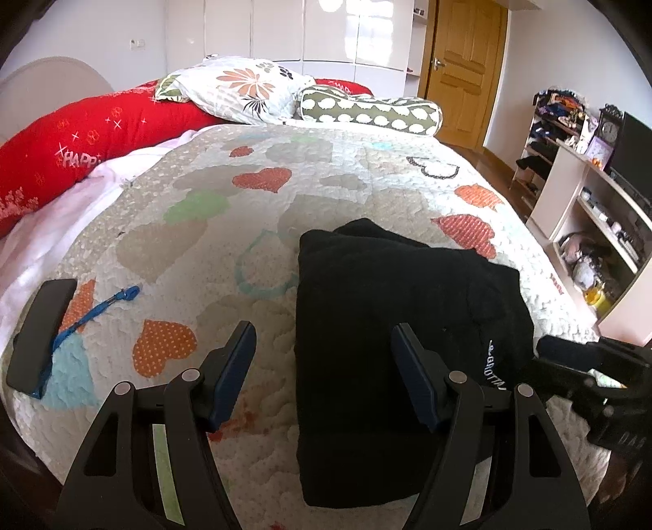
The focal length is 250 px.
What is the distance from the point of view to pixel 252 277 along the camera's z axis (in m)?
0.200

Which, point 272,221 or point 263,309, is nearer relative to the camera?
point 263,309

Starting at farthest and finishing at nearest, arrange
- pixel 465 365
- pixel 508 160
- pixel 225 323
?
pixel 508 160 → pixel 225 323 → pixel 465 365

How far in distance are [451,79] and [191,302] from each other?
9.033 feet

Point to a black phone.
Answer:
(41, 326)

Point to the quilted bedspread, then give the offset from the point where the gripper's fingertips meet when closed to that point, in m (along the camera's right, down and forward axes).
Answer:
[253,212], offset (-0.077, -0.095, 0.137)

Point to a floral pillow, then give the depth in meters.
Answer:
(245, 90), 0.496 meters

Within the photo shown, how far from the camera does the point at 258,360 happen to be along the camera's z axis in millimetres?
150

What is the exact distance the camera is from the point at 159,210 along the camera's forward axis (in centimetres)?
26.9

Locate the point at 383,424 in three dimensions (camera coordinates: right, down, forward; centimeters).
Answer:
(2.8, 7.3, 9.7)

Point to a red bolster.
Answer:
(82, 139)

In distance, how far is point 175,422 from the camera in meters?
0.050

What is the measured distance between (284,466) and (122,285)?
8.10 inches

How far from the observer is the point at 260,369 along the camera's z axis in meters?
0.146

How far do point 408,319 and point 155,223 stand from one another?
28.6 cm

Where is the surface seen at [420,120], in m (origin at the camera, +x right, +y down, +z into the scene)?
(0.248, -0.371, 0.521)

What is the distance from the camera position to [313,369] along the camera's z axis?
121 millimetres

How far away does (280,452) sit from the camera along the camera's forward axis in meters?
0.110

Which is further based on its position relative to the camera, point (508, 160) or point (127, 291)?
point (508, 160)

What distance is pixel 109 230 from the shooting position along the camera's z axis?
0.784 ft

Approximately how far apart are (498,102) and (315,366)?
303.8cm

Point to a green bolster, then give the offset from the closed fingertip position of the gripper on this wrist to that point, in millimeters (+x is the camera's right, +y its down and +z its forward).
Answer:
(367, 114), offset (111, -412, 404)

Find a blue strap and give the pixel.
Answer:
[100,308]
